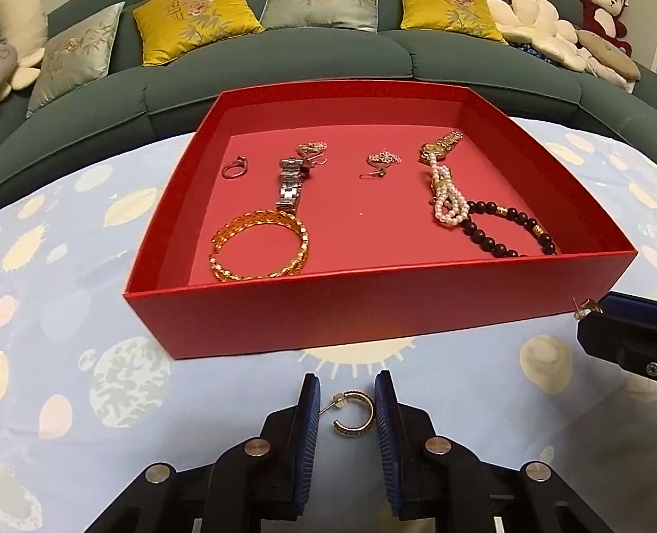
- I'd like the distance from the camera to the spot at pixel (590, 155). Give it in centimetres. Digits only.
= 30.8
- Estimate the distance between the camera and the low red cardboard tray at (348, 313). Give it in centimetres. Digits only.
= 12.5
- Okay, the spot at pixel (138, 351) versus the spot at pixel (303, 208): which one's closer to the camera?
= spot at pixel (138, 351)
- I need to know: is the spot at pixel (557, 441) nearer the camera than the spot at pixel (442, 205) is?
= yes
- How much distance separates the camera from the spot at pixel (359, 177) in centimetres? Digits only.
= 23.5
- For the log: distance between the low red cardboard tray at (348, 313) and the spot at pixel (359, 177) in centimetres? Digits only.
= 13.9
